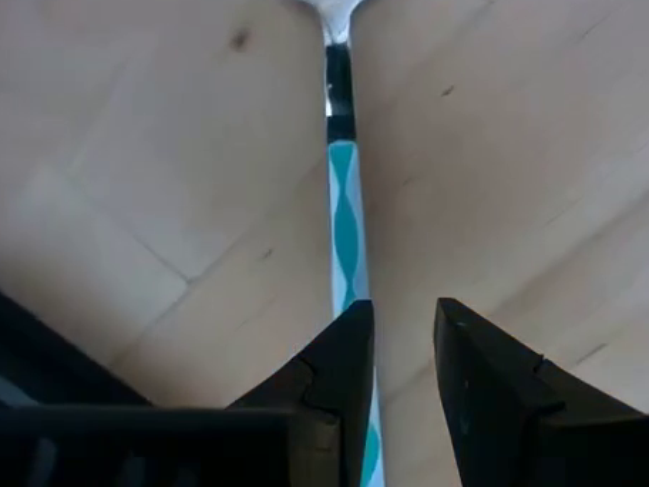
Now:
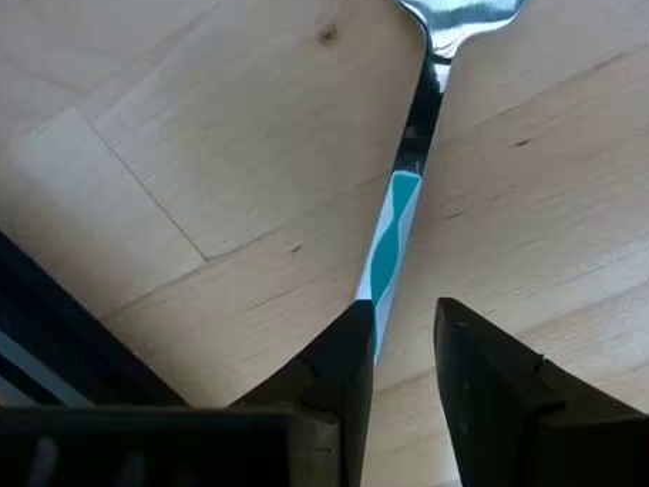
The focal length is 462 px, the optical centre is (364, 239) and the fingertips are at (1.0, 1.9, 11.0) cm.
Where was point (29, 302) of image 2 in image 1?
[36, 356]
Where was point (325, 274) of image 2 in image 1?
[299, 272]
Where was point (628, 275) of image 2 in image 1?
[608, 201]
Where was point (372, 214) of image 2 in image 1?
[323, 197]
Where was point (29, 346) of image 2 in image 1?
[37, 396]
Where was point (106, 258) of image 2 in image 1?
[101, 302]
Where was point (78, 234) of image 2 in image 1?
[73, 284]
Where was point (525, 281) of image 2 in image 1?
[502, 231]
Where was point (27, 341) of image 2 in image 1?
[35, 390]
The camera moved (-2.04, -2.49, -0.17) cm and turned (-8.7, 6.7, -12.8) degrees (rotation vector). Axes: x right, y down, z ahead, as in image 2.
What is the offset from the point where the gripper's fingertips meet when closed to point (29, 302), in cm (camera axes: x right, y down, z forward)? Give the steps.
In image 1: (36, 356)
Lens distortion: small
With the camera's turn undone = (36, 356) rotated by (8.7, -6.7, 12.8) degrees = (-59, 205)
Shift in y = 205 - 302 = -97 px
Pixels from centre = 205 - 239 = -34 px
Depth = (focal length · move down - pixels from centre · move ahead) / shift = (462 · (-2.49) - (-34) · (-0.17)) / (-97) = (-1150.38 - 5.78) / (-97) = -1156.16 / (-97) = 11.9 cm
Right of the camera = (x - centre x) · depth / focal length = (29 - 364) · 11.9 / 462 = -8.6 cm
Down from the camera = (y - centre y) · depth / focal length = (302 - 239) · 11.9 / 462 = 1.6 cm
From the fingertips = (right, down, depth) - fingertips = (-8.6, 1.6, 11.9) - (1.0, 1.9, 11.0) = (-9.6, -0.3, 0.9) cm
Between the fingers? no
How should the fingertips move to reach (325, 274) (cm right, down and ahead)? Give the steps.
In image 1: (299, 272)
Lens distortion: small
With the camera's turn undone = (299, 272) rotated by (8.7, -6.7, 12.8) degrees = (245, 180)
Shift in y = 180 - 274 = -94 px
Pixels from centre = 180 - 239 = -59 px
Depth = (focal length · move down - pixels from centre · move ahead) / shift = (462 · (-2.49) - (-59) · (-0.17)) / (-94) = (-1150.38 - 10.03) / (-94) = -1160.41 / (-94) = 12.3 cm
Right of the camera = (x - centre x) · depth / focal length = (325 - 364) · 12.3 / 462 = -1.0 cm
Down from the camera = (y - centre y) · depth / focal length = (274 - 239) · 12.3 / 462 = 0.9 cm
From the fingertips = (right, down, depth) - fingertips = (-1.0, 0.9, 12.3) - (1.0, 1.9, 11.0) = (-2.0, -1.0, 1.3) cm
Between the fingers? no
